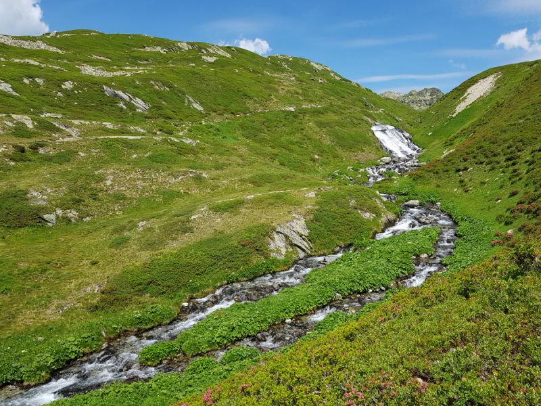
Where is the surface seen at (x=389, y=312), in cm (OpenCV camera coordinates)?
(678, 627, 1466)

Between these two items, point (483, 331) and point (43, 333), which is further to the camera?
point (43, 333)

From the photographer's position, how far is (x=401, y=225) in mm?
38375

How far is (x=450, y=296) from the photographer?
14.1 meters

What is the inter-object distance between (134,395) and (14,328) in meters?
12.5

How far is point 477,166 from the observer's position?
46281 millimetres

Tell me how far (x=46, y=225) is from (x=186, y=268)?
21750 mm

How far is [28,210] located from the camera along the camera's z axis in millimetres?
33812

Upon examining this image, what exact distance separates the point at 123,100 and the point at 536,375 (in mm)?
91390

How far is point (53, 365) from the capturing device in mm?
16922

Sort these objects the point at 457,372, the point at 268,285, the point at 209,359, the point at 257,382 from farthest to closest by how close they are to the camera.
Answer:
the point at 268,285
the point at 209,359
the point at 257,382
the point at 457,372

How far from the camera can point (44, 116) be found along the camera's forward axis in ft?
187

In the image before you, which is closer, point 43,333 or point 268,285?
point 43,333

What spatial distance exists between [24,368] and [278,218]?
26880mm

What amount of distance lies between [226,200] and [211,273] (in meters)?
16.4

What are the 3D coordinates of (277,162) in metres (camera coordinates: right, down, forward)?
(1.93, -10.91, 69.62)

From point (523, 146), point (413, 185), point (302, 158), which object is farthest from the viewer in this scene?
point (302, 158)

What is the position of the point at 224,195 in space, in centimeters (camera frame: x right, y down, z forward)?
(-862, -147, 4850)

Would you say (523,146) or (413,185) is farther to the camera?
(413,185)

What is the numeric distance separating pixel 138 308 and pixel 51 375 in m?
6.81

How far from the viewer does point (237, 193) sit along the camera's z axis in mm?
49625

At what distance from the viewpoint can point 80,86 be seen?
72.8 metres

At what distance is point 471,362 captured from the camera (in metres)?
8.66
